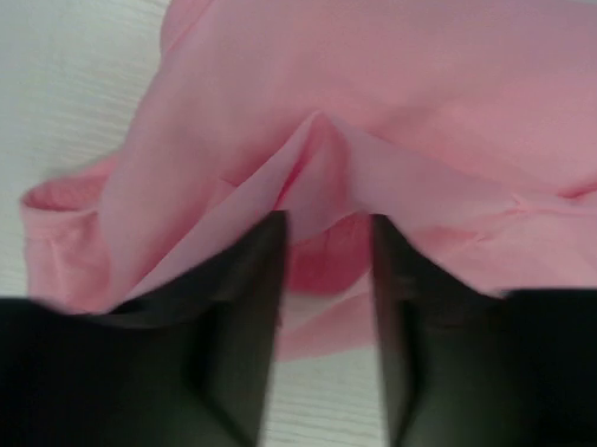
Along the line the hand is pointing, how far ahead of the fingertips does the pink cloth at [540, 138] lie? Roughly is fine. Don't use digits.
sixty-five millimetres

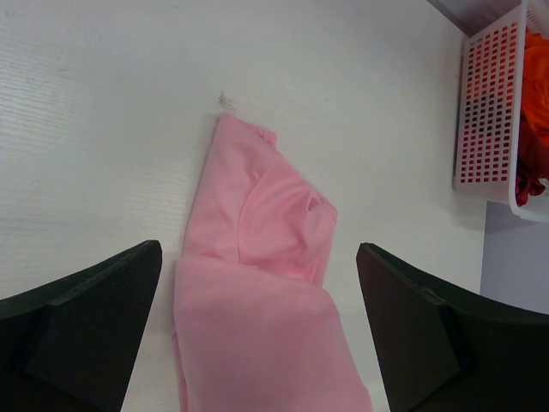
Along the line the hand is pointing, how far ahead of the fingertips does the pink cloth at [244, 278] lie? Roughly is fine. Don't use digits.
fifty-two millimetres

